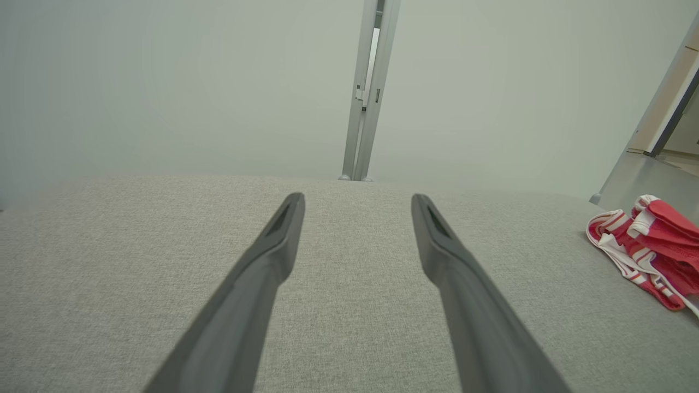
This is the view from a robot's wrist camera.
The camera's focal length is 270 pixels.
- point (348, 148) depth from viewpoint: 786 mm
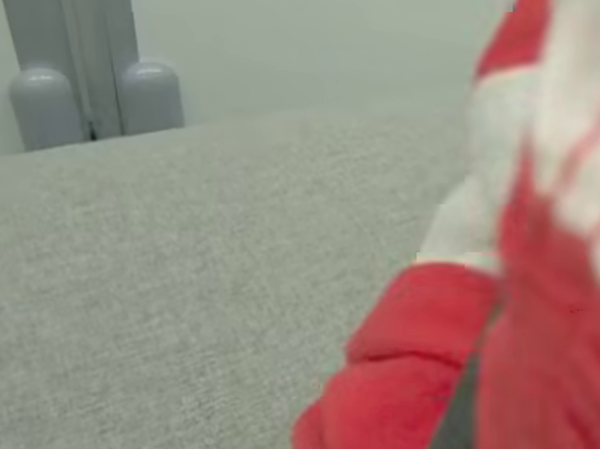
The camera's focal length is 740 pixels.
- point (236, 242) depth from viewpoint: 289 mm
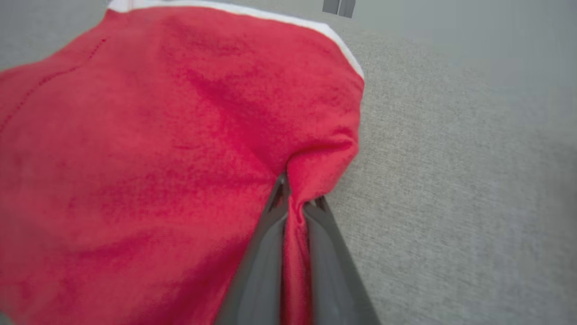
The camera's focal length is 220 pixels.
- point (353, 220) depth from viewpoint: 115 mm
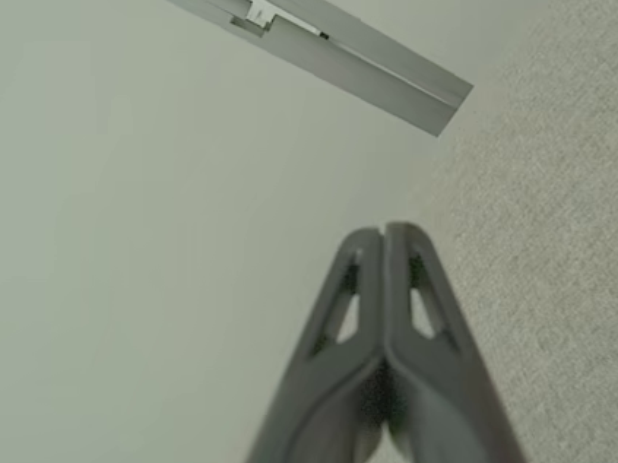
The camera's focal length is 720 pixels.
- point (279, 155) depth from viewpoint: 832 mm
